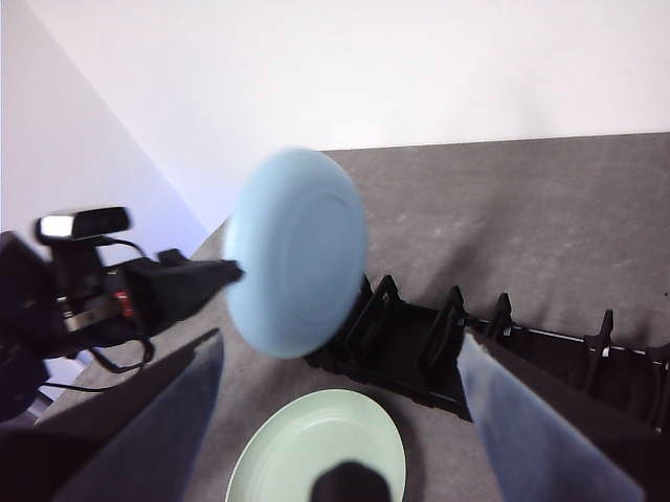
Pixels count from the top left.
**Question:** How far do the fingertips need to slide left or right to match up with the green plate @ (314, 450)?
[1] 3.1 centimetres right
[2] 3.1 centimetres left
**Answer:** 2

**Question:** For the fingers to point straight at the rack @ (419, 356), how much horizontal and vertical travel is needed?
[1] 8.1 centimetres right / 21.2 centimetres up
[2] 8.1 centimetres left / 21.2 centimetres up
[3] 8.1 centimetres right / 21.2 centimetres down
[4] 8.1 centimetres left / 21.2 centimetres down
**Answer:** 3

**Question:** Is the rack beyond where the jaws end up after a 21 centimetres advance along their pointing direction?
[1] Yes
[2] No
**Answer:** 1

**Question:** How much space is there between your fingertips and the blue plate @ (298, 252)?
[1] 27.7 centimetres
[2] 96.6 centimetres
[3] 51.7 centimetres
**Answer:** 1

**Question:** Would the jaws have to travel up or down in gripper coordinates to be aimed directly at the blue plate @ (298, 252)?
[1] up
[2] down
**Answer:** 2

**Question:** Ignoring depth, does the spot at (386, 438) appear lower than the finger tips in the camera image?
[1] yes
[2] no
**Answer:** 1

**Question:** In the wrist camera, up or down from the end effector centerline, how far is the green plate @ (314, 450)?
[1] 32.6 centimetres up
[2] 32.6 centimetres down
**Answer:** 2

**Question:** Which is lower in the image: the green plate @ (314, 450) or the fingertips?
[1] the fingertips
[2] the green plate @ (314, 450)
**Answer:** 2

